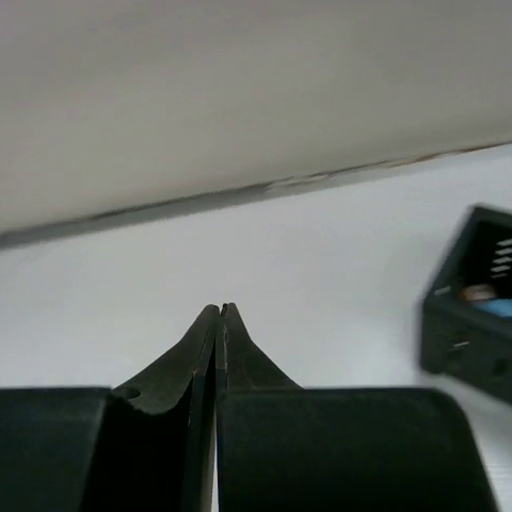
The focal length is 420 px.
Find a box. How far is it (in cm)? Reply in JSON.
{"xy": [507, 320], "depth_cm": 27.6}
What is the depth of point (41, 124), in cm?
56.2
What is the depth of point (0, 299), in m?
0.67
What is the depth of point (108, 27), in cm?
45.7
